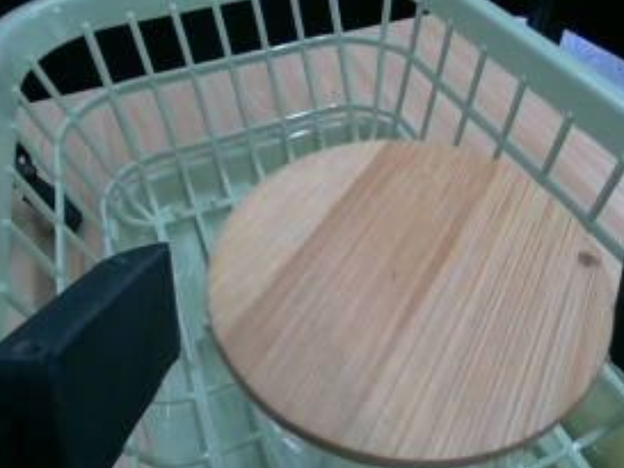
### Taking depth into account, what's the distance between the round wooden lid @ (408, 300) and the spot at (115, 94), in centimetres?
26.4

